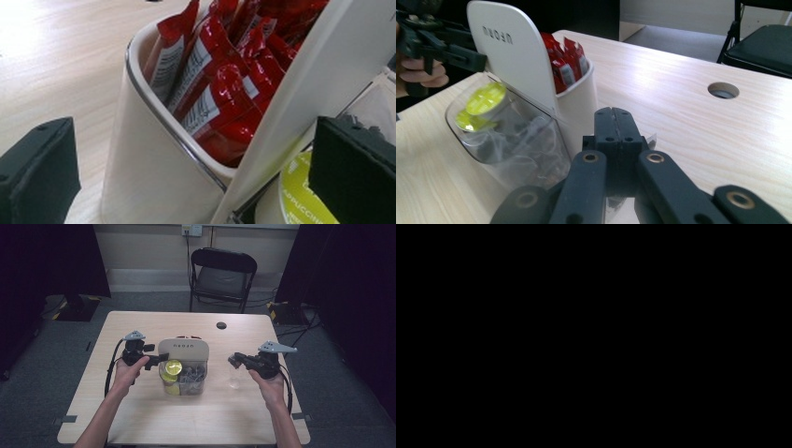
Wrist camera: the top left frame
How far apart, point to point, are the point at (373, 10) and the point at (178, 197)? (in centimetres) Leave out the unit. 8.3
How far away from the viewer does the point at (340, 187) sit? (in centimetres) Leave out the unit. 8.1
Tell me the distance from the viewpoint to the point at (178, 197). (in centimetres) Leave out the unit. 11.6
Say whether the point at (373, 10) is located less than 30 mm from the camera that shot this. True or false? False.
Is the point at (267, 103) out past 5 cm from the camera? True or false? True.
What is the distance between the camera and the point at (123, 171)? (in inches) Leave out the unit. 5.8
